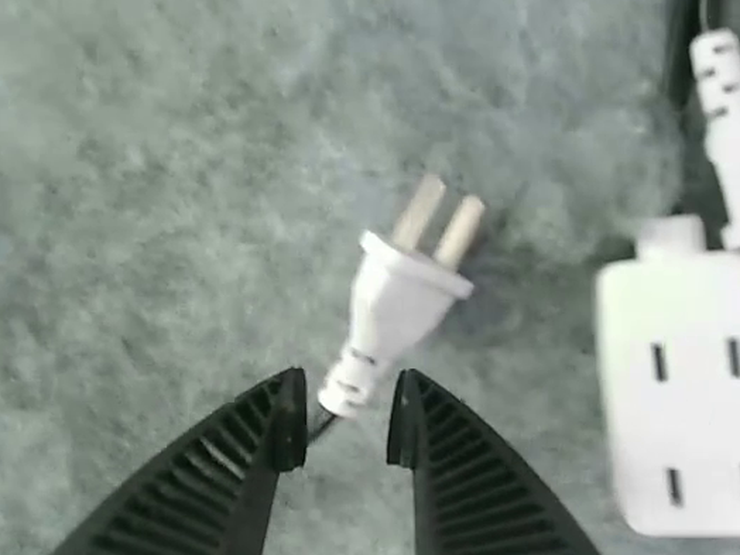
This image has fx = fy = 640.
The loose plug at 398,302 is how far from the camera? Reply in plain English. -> Measured from the camera, the loose plug at 398,302 is 13.0 cm away.
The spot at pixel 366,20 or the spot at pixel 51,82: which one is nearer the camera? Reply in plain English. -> Out of the spot at pixel 366,20 and the spot at pixel 51,82, closest to the camera is the spot at pixel 366,20.
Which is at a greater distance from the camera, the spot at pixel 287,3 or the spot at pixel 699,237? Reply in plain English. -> Checking the spot at pixel 287,3 against the spot at pixel 699,237, the farther from the camera turns out to be the spot at pixel 287,3.
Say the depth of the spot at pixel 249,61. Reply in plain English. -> In this image, the depth of the spot at pixel 249,61 is roughly 14.4 cm.
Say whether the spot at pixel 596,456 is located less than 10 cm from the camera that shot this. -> no
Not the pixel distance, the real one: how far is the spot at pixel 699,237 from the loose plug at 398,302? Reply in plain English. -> The distance of the spot at pixel 699,237 from the loose plug at 398,302 is about 5.7 cm.
